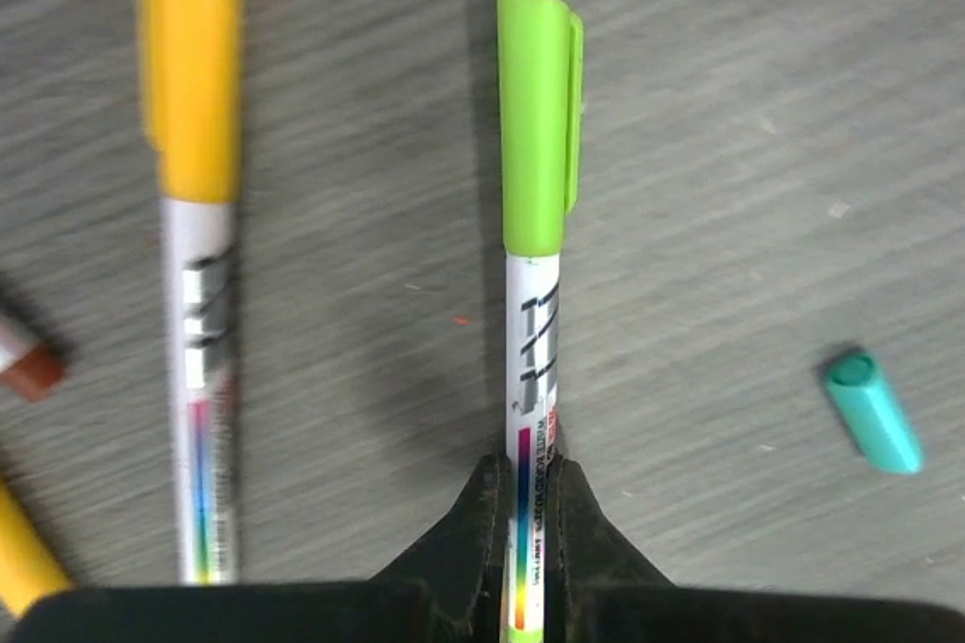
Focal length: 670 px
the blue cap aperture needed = 0.5 inches
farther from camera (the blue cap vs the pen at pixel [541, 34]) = the blue cap
